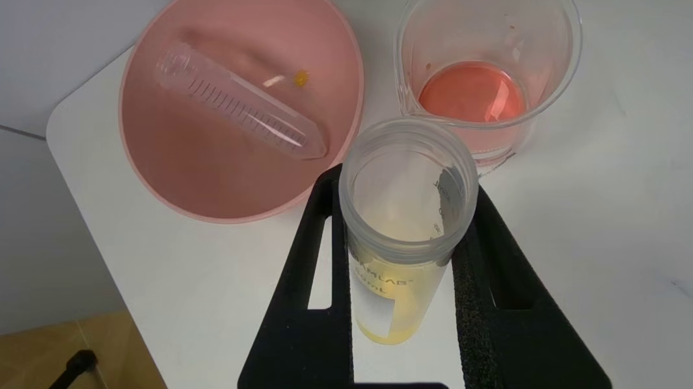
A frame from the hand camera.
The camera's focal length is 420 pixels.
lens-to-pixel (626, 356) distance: 9.7in
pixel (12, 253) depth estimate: 19.8in
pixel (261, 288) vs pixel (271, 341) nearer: pixel (271, 341)
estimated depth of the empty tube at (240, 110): 10.8in
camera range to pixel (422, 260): 4.0in
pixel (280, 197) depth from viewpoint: 11.1in
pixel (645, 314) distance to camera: 9.7in
